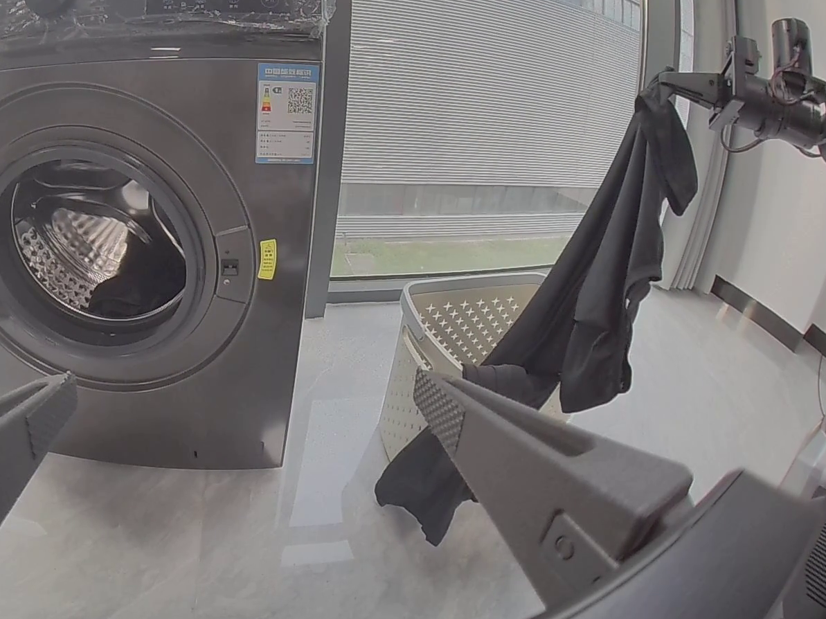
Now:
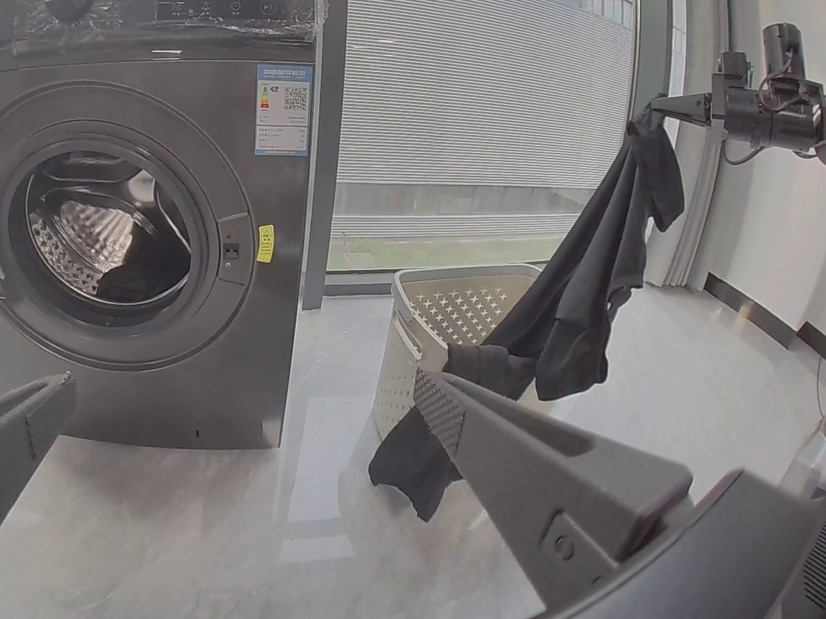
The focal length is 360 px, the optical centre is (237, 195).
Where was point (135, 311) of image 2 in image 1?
[129, 327]
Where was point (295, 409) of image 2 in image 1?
[297, 425]
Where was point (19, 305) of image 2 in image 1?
[6, 322]
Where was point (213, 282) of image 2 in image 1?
[211, 298]
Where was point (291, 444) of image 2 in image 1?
[293, 462]
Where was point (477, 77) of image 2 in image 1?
[481, 78]
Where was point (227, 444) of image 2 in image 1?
[227, 463]
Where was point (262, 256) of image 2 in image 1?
[263, 273]
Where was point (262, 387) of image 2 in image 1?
[264, 406]
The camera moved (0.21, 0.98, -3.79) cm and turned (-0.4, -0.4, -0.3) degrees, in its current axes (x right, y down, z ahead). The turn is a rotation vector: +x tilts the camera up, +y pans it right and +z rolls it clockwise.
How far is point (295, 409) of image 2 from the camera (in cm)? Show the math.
Same point in image 1: (297, 425)
Lens distortion: too large to triangulate
Depth ≈ 74.8 cm
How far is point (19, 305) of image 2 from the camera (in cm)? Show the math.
Same point in image 1: (6, 322)
Lens distortion: too large to triangulate
Depth ≈ 53.0 cm
